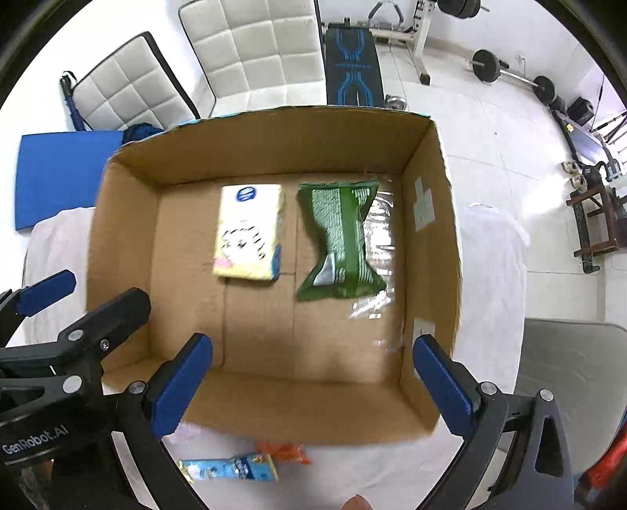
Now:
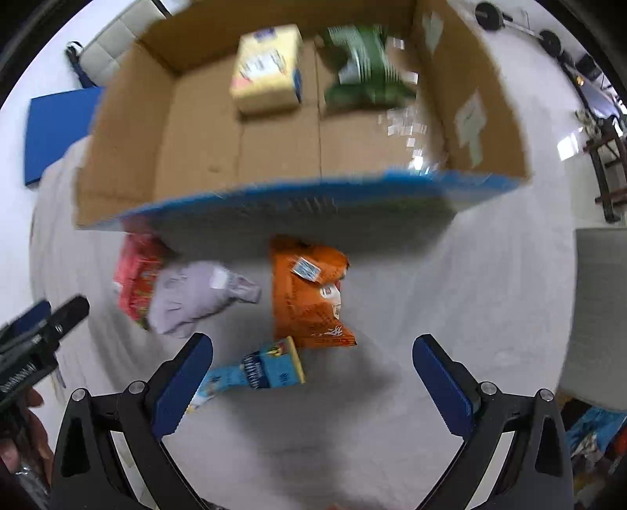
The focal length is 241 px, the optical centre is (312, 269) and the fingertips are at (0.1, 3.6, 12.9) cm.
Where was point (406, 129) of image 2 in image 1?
[374, 314]
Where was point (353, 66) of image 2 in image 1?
[328, 271]
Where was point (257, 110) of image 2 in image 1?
[238, 277]
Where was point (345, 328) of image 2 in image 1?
[306, 458]
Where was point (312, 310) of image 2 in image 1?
[282, 447]
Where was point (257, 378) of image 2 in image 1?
[244, 473]
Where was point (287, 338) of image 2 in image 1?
[266, 453]
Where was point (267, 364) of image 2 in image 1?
[252, 467]
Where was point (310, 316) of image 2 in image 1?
[281, 449]
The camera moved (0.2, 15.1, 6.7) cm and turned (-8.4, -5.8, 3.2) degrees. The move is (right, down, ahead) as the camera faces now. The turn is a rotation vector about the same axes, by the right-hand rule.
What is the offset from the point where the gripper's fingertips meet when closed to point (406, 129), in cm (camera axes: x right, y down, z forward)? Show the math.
Same point in image 1: (374, 314)
Lens distortion: too large to triangulate
Depth by eye ≈ 20.8 cm
Right of the camera ≈ 9.9 cm
Down from the camera ≈ -14.8 cm
From the fingertips = (right, down, depth) - fingertips = (9.9, -14.8, 20.8) - (0.1, 3.6, 12.9) = (9.8, -18.4, 7.9) cm
Would the fingertips close on that exact spot? no
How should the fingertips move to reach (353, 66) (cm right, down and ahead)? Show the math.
Same point in image 1: (328, 271)
Lens distortion: too large to triangulate
Depth by eye ≈ 16.3 cm
Right of the camera ≈ 3.9 cm
Down from the camera ≈ -19.0 cm
From the fingertips = (right, down, depth) - fingertips = (3.9, -19.0, 16.3) - (0.1, 3.6, 12.9) = (3.8, -22.6, 3.4) cm
Would the fingertips close on that exact spot? no
